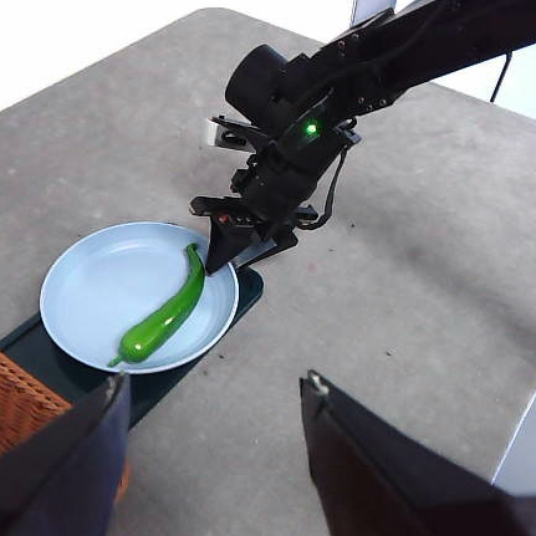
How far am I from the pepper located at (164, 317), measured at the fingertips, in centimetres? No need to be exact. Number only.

43

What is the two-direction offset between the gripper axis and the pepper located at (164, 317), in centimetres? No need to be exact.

left: 5; down: 16

